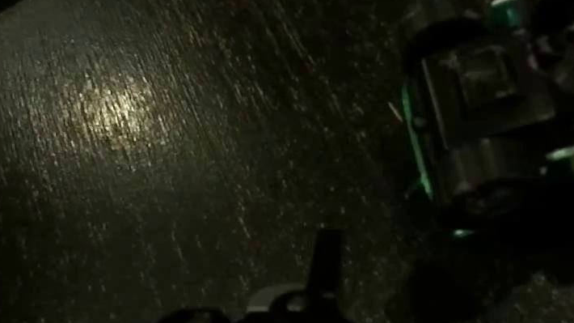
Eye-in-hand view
which of point (382, 191) and point (447, 14) does the camera see from farther away Point (382, 191)
which of point (86, 308) and point (181, 25) does the camera see from farther away Point (181, 25)
which of point (424, 226) and point (1, 155) does the camera see from farther away Point (1, 155)
How far away from the viewer does point (86, 139) sit in mm? 256 millimetres
How far is point (181, 25) located from point (382, 191) in mm? 125 millimetres
Based on this photo, what's the distance between point (86, 308) and point (424, 226) in mm? 122 millimetres
